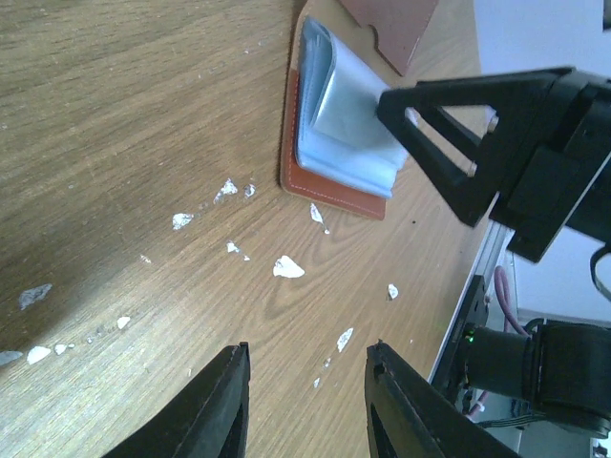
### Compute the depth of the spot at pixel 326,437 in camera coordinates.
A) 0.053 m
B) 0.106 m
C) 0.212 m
C)

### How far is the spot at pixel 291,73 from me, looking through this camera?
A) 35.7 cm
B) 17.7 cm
B)

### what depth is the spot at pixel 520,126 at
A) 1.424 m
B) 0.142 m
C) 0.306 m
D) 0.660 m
B)

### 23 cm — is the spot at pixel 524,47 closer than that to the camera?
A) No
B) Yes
A)

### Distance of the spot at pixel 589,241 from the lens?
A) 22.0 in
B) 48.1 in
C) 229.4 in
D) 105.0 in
A)

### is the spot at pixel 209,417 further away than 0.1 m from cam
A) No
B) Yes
A)

